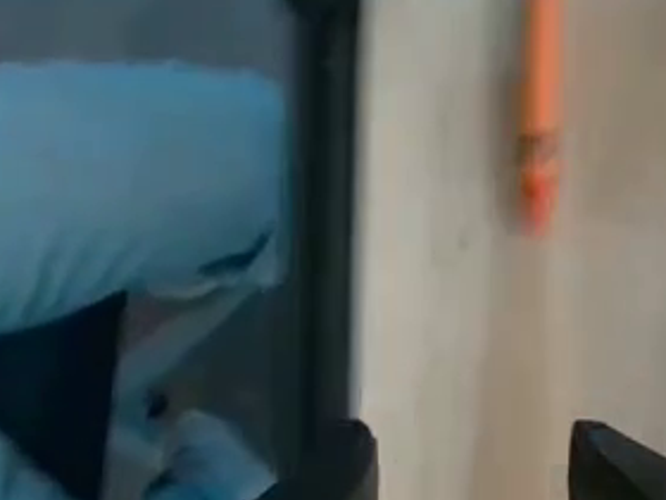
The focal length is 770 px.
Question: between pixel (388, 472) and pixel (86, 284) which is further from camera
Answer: Pixel (86, 284) is more distant.

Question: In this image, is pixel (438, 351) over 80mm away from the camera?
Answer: Yes.

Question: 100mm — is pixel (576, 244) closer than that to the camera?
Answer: No.

